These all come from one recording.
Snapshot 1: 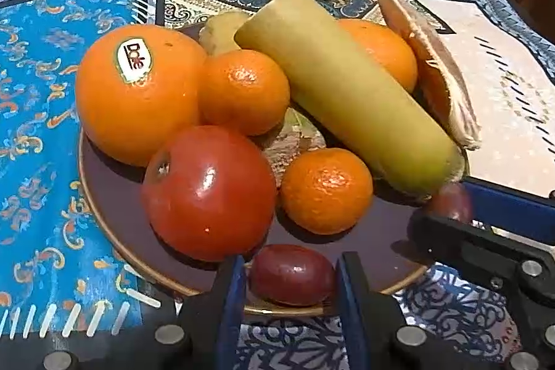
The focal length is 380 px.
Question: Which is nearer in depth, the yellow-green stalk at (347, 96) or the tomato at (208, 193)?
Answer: tomato

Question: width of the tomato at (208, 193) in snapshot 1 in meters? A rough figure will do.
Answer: 0.05

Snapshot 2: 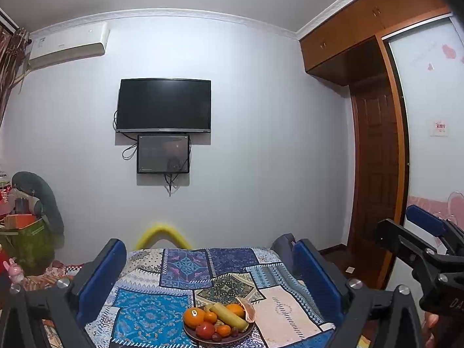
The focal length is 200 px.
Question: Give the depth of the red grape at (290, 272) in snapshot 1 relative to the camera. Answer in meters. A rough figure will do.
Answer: 0.12

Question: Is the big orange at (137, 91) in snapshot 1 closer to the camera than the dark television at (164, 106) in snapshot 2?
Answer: Yes.

